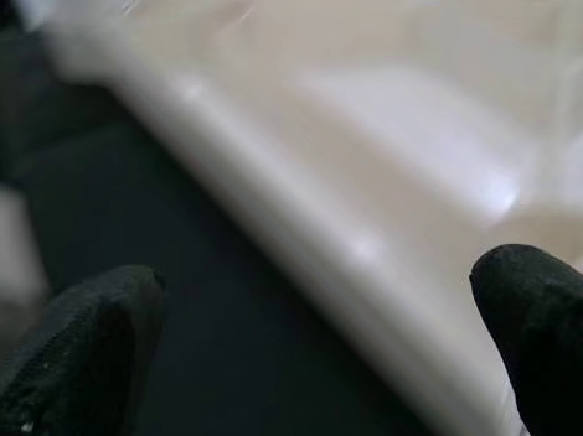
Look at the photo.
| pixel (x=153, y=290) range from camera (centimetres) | 9.6 |
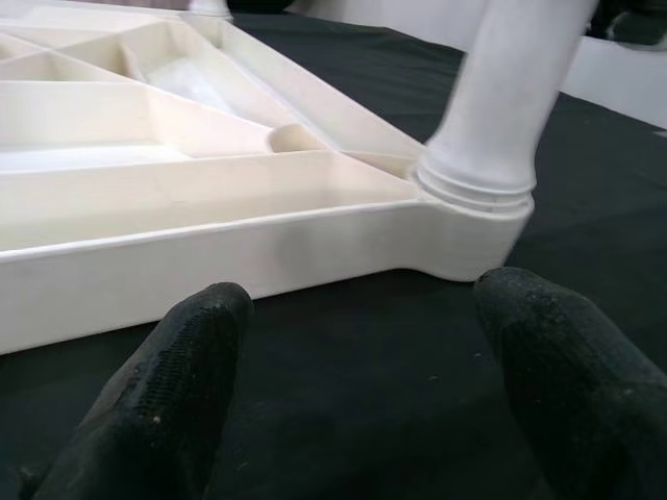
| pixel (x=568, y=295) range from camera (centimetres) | 7.7 |
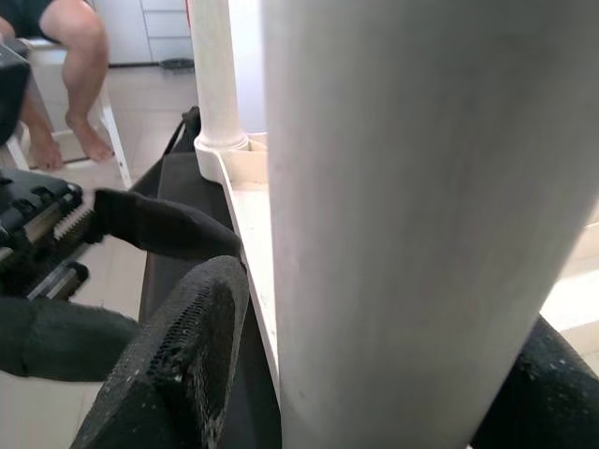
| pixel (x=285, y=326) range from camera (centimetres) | 6.5 |
